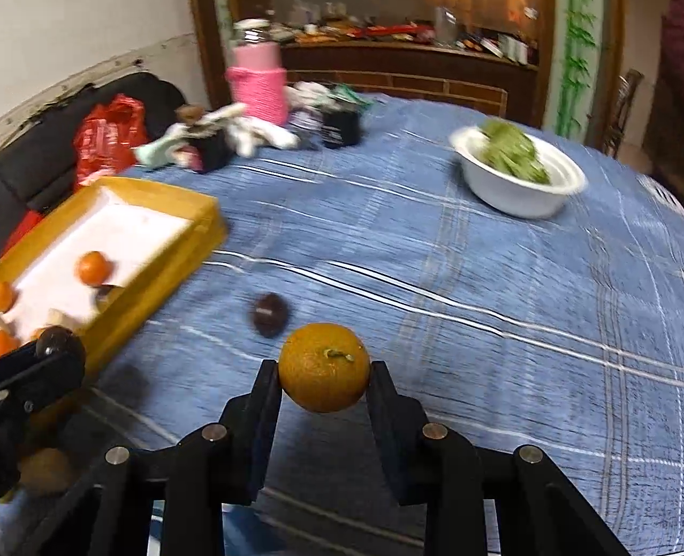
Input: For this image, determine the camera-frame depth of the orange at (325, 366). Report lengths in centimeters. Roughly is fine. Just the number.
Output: 10
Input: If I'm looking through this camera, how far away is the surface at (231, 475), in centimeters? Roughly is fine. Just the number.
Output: 6
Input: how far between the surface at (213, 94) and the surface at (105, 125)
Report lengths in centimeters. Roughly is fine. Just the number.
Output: 90
